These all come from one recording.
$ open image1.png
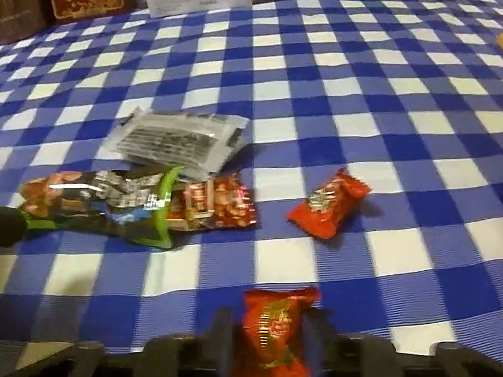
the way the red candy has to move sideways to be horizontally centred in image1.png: left.
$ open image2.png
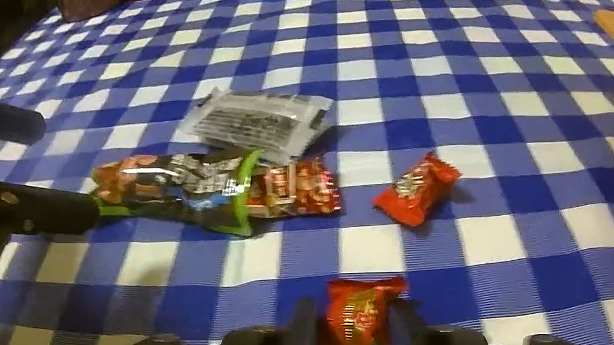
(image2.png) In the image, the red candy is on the right.
